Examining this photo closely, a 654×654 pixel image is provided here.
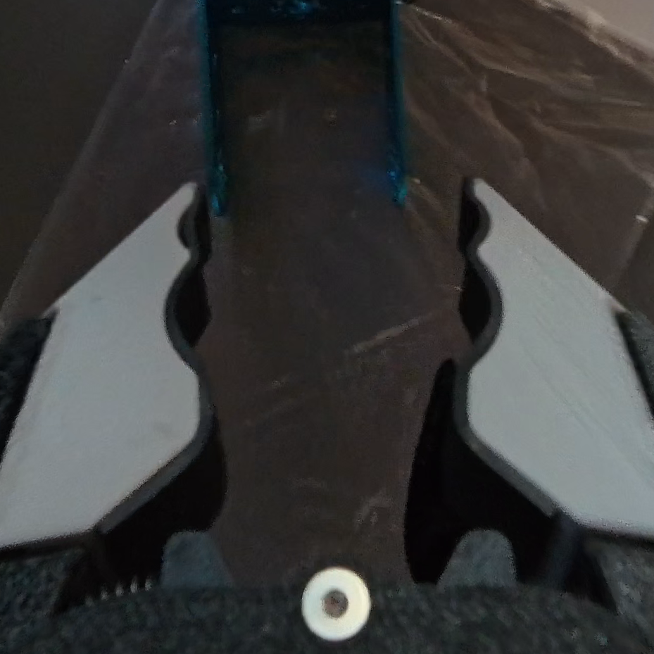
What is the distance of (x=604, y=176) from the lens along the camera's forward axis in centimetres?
18.3

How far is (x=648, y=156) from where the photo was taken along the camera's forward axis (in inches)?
7.18

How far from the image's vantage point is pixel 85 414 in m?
0.078

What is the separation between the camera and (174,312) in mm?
93

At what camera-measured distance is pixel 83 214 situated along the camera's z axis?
0.182m

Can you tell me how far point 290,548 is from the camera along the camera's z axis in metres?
0.200

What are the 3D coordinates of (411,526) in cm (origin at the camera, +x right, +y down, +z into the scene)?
(2.9, 6.4, 20.0)

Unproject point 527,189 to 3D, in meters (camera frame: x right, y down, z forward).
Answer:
(0.068, -0.047, 0.183)

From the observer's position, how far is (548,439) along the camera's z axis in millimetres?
73

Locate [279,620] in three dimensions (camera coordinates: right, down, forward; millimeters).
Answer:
(-4, 25, 55)

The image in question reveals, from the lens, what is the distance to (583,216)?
185mm

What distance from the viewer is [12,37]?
172mm
